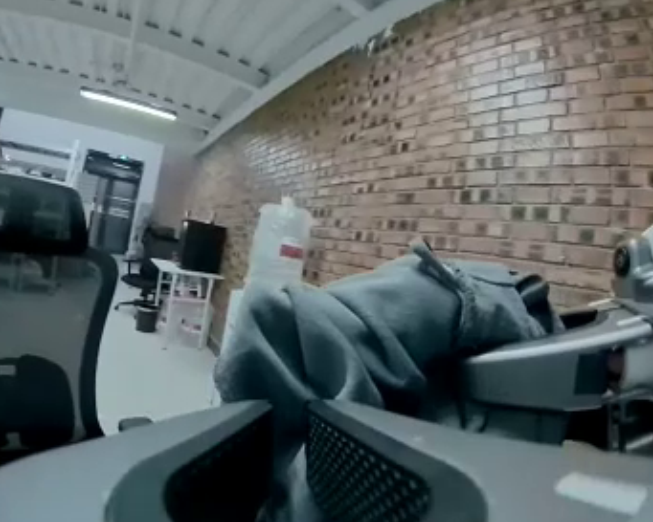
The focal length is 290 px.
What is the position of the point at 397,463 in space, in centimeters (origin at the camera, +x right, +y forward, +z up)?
(1.8, 6.2, -4.9)

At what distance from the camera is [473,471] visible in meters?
0.055

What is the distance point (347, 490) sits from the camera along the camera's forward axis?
0.080 m

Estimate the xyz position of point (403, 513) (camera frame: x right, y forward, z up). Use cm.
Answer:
(2.1, 5.9, -6.3)

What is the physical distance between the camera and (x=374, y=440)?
0.074m

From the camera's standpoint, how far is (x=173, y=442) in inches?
2.55

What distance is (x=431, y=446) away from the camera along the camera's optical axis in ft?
0.223

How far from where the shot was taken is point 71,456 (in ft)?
0.160

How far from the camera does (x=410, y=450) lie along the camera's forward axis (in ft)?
0.217

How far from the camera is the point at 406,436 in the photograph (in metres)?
0.074

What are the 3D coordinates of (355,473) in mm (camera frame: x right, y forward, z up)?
(10, 77, -64)

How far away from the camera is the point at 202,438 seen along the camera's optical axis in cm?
7.0
